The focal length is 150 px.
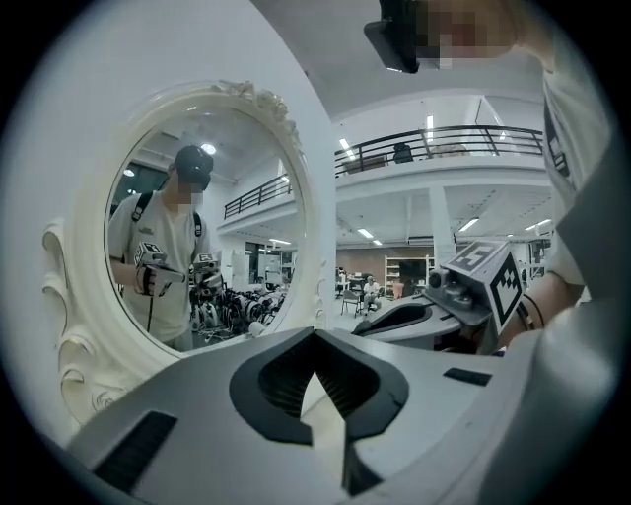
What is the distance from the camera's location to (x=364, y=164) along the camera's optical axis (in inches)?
106.91

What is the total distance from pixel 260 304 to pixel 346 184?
291.5cm

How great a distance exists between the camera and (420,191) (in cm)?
203.9

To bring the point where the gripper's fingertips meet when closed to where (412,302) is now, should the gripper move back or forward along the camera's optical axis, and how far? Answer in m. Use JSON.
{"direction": "forward", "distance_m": 0.052}

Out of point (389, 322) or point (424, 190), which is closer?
point (389, 322)

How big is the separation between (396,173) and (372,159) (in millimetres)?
828

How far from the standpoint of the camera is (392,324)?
0.16m

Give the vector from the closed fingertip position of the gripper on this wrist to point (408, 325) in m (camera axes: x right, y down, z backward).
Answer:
(0.082, 0.018, -0.010)

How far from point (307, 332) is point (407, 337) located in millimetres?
88

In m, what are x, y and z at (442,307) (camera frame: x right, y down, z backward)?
(0.134, 0.059, -0.123)

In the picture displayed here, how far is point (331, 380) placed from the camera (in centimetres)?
7.9

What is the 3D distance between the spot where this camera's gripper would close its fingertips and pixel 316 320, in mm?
409

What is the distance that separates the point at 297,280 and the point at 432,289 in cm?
35.9

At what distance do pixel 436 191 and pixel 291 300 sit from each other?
2.62 m

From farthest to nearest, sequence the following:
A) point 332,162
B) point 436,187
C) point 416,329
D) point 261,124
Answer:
point 436,187 → point 332,162 → point 261,124 → point 416,329

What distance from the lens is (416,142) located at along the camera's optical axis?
7.192ft

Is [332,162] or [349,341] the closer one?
[349,341]

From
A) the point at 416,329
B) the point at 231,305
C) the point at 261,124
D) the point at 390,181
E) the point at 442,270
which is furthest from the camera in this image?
the point at 231,305

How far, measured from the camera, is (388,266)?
5046mm

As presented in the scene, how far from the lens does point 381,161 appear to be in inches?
100.28

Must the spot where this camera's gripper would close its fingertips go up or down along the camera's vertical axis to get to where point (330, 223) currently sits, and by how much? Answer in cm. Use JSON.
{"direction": "up", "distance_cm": 18.1}

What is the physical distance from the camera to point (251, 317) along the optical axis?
2.76 meters

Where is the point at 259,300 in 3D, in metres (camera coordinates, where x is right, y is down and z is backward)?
(-1.201, 1.059, -3.038)

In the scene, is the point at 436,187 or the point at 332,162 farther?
the point at 436,187

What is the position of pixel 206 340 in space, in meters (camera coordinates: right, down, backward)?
(-1.670, 1.374, -1.788)

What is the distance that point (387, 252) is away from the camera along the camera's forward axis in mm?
5121
